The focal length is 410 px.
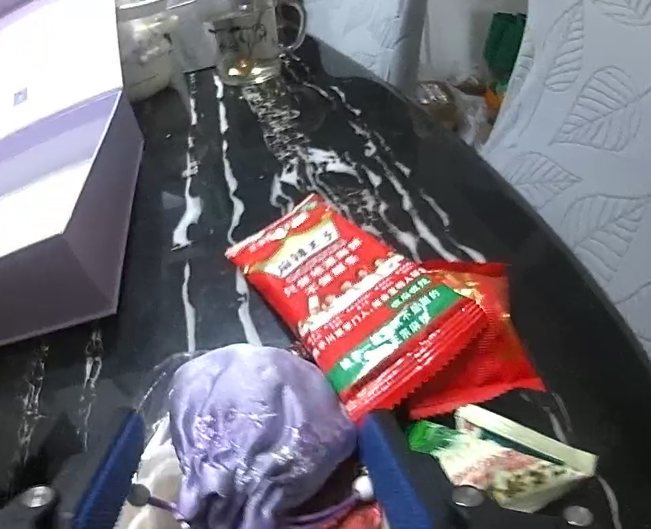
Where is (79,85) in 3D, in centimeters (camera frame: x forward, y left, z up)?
(30.4, 21.8, 17.5)

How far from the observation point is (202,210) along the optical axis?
254 millimetres

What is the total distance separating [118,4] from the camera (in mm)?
338

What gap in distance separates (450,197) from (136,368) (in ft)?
0.657

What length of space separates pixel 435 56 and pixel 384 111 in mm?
1827

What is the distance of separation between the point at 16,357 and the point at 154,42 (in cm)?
38.3

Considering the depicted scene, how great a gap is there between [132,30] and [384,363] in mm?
445

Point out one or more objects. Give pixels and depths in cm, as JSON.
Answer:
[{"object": "red snack packet", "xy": [348, 284], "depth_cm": 16.1}, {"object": "purple drawstring pouch", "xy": [255, 416], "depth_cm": 9.8}]

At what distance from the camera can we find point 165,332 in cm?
18.4

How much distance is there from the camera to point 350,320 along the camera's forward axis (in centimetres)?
14.6

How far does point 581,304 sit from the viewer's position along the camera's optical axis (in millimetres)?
178

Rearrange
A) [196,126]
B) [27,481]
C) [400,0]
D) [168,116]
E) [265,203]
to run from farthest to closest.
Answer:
[400,0] > [168,116] > [196,126] > [265,203] > [27,481]

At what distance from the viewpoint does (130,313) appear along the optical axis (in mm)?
194

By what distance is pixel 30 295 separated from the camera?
0.170 metres

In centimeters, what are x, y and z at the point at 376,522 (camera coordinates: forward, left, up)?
(10.2, -1.8, -7.4)

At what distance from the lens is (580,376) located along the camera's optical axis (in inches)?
5.92

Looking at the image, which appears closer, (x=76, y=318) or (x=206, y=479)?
(x=206, y=479)

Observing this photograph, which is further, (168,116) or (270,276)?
(168,116)
